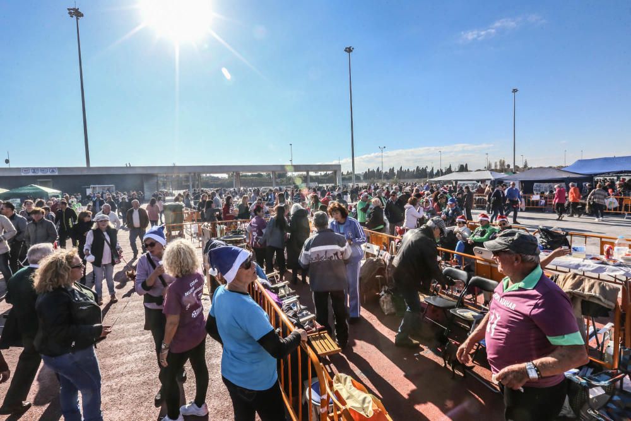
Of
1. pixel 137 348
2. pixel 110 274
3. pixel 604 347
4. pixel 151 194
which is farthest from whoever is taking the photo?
pixel 151 194

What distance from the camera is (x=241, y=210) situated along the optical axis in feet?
36.8

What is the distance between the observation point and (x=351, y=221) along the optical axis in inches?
205

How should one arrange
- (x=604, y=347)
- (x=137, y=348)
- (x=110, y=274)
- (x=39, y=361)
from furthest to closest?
1. (x=110, y=274)
2. (x=137, y=348)
3. (x=604, y=347)
4. (x=39, y=361)

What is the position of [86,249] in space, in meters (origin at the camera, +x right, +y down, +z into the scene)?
(-4.43, 0.76, 6.02)

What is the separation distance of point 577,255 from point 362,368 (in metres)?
4.11

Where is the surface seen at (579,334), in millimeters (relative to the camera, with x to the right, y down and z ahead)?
(1571, 736, 1853)

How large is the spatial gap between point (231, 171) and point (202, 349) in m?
38.7

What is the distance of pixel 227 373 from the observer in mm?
2250

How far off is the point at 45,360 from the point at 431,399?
3.74 metres

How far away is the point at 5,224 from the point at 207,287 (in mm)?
4078

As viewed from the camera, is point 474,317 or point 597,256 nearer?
point 474,317

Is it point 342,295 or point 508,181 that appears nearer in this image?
point 342,295

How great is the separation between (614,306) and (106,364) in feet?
20.6

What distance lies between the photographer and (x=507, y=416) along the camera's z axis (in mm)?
2260

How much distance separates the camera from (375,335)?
492 cm

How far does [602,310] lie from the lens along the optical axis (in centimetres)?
348

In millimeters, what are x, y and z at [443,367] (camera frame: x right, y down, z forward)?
(1662, 2035, 4051)

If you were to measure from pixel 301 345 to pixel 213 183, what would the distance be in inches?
3055

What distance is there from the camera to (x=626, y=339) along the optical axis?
3439mm

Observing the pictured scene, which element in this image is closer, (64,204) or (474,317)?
(474,317)

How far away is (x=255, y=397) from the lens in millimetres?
2223

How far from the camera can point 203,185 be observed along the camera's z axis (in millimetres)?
73500
